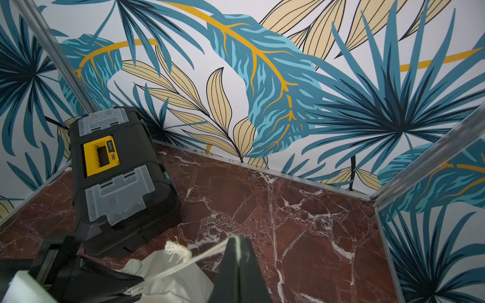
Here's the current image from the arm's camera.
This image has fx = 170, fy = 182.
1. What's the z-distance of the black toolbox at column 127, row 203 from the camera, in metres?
0.372 m
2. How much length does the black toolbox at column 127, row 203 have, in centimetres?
40.7 cm
